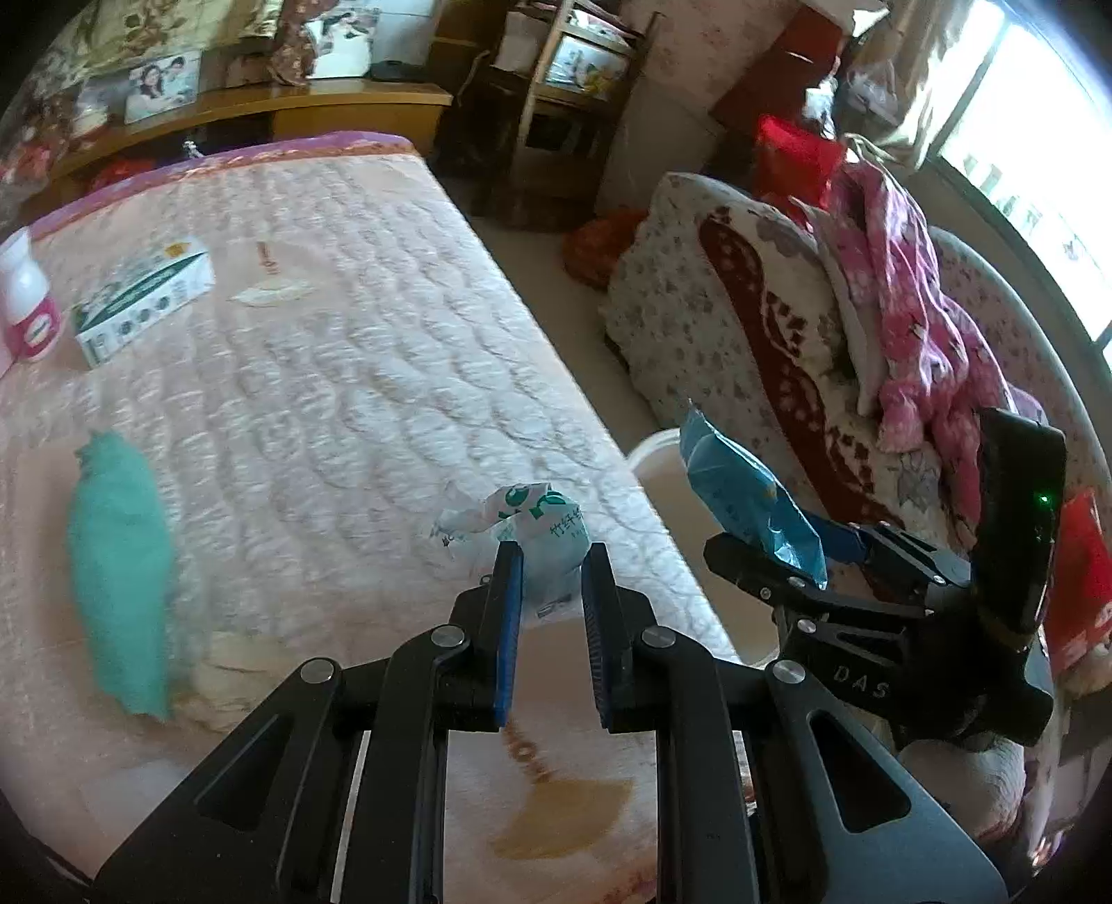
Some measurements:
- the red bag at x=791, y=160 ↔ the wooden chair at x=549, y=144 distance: 836 millimeters
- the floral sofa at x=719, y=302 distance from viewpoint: 707 millimeters
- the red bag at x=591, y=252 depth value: 1162 millimeters
